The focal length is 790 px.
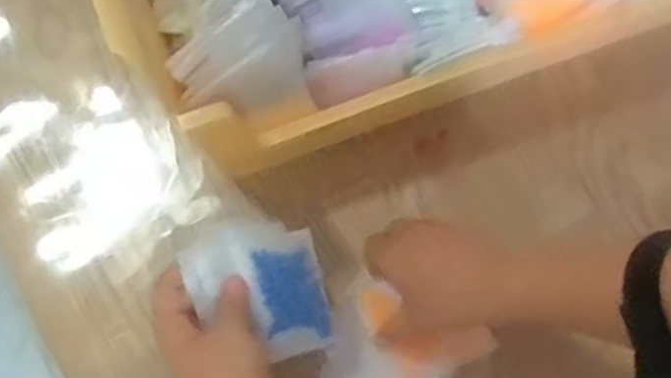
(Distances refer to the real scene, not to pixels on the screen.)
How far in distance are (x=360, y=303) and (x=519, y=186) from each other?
0.16 meters

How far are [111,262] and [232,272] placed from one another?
14.1cm

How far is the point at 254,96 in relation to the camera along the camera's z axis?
1.823ft

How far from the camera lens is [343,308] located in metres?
0.58

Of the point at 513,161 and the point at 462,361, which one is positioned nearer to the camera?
the point at 462,361

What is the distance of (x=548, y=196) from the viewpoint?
23.86 inches

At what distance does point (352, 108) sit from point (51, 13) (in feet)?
0.94

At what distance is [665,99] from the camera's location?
62.9 cm

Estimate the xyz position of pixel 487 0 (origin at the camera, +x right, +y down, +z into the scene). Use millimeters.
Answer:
(116, -143, 601)

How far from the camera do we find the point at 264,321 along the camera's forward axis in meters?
0.52

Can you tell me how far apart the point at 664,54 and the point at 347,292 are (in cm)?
32.9

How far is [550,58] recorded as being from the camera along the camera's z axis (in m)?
0.60

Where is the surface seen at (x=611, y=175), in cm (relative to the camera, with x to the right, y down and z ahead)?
(21.7, -1.1, 60.8)

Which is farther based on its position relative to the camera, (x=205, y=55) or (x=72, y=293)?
(x=72, y=293)

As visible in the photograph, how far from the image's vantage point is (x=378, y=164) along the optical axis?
625 mm

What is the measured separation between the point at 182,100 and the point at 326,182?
13.8cm

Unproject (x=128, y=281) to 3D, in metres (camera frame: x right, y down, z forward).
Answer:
(-0.157, 0.071, 0.610)

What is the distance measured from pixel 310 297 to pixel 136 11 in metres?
0.22

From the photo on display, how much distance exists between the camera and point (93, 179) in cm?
63.9

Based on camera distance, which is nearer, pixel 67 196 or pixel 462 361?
pixel 462 361

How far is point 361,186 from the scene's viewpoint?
62.0cm
